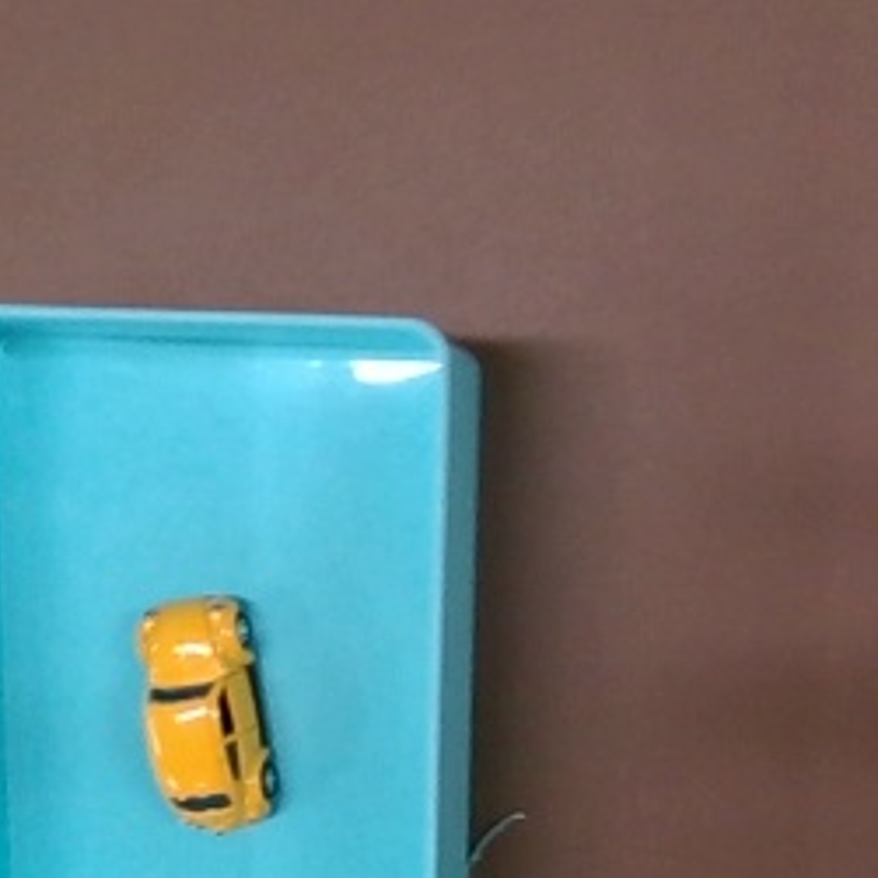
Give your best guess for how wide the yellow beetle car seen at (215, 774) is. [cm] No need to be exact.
5 centimeters
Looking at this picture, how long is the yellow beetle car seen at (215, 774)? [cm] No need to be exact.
11 centimeters
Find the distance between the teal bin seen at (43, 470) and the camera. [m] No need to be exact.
0.62 meters
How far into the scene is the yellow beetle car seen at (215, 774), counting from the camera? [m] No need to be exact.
0.60 meters
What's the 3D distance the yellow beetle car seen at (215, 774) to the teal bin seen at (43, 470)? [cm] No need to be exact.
16 centimeters
